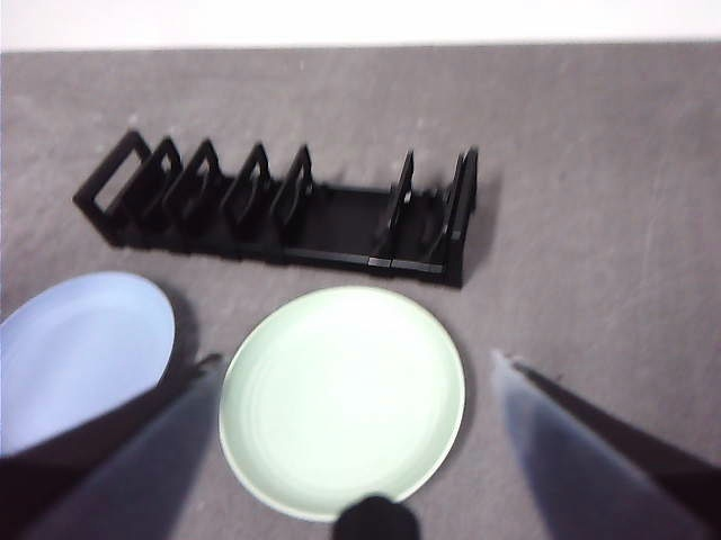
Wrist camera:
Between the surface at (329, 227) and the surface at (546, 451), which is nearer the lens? The surface at (546, 451).
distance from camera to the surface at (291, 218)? Roughly 54.5 centimetres.
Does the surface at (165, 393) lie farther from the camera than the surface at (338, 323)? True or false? False.
